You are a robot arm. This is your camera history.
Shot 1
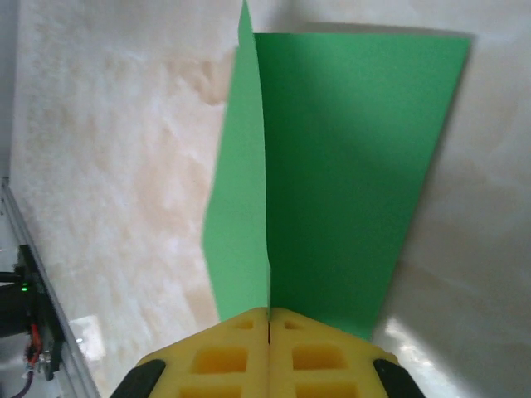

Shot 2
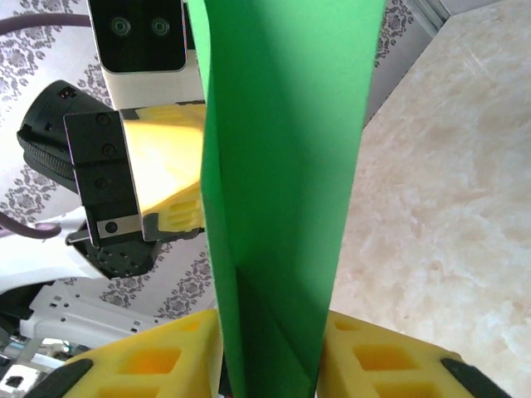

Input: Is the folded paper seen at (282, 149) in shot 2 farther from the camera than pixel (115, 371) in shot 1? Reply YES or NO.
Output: NO
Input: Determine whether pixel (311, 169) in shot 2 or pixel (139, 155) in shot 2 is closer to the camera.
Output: pixel (311, 169) in shot 2
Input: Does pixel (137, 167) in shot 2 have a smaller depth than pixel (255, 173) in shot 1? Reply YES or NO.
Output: YES
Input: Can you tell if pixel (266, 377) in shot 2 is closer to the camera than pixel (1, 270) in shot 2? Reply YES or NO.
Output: YES
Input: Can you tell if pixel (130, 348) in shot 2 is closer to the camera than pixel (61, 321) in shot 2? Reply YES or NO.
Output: YES
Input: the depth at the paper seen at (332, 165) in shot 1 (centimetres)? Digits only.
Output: 11
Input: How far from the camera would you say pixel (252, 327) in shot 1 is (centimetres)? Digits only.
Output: 8
